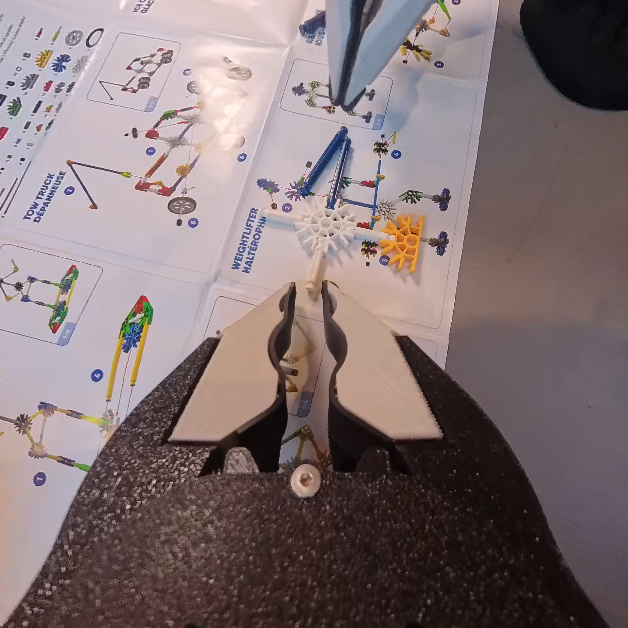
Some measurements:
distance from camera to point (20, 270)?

~16.5 cm.

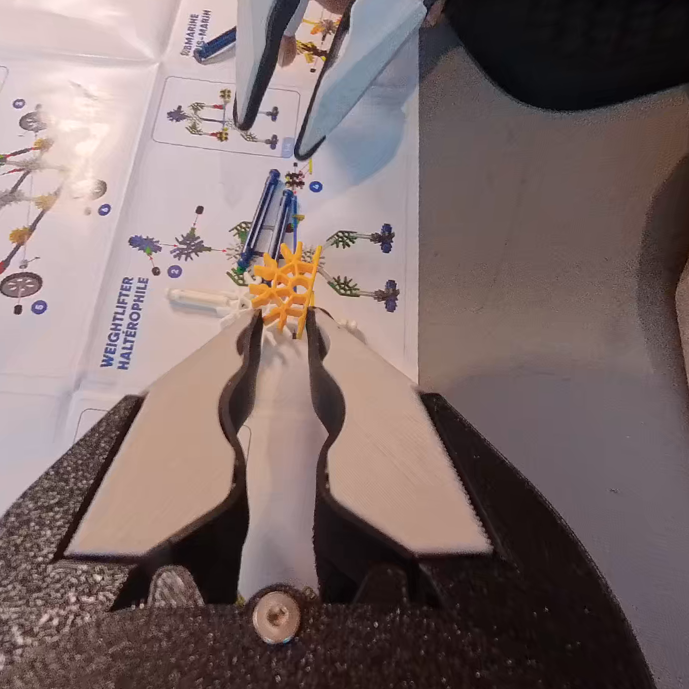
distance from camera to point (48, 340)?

~16.2 cm.

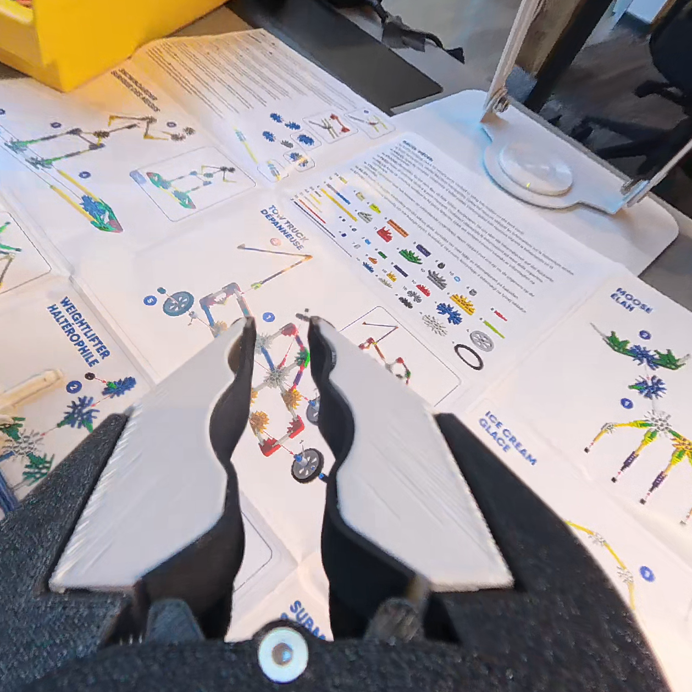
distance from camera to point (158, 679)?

~4.5 cm.

